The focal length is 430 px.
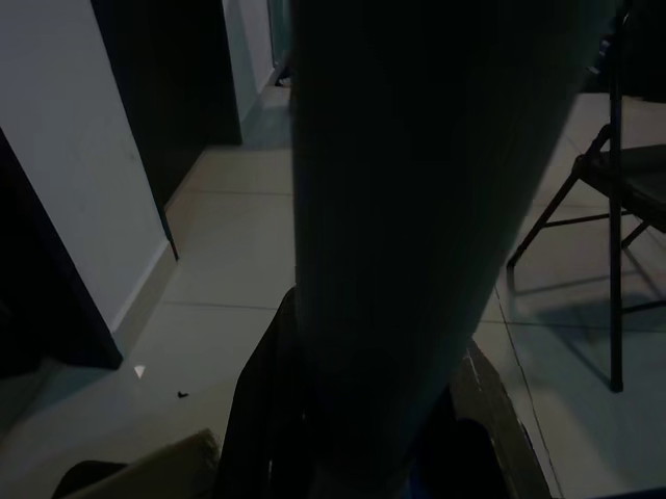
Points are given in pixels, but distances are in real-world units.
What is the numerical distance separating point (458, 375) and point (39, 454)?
3.326ft

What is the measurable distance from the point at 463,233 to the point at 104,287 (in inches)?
38.54

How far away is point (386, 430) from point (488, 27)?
58 mm

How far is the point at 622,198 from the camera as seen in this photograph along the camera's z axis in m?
0.862

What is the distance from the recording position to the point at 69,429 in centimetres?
84.1

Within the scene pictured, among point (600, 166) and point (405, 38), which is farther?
point (600, 166)

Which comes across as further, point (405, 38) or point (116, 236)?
point (116, 236)

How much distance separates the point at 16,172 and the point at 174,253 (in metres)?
0.559

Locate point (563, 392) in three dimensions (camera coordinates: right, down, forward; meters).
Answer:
(0.500, 0.315, 0.913)

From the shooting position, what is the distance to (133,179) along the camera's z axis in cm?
97.9

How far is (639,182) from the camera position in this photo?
2.845 feet

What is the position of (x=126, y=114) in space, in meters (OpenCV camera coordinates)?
(-0.461, -0.296, 0.936)

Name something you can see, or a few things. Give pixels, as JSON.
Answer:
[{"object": "handle", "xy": [416, 229]}]

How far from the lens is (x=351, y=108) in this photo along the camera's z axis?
0.047 m

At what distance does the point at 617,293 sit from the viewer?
0.873 m

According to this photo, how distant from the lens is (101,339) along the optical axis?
884mm

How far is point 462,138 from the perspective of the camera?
46 mm

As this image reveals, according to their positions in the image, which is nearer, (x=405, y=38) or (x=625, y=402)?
(x=405, y=38)
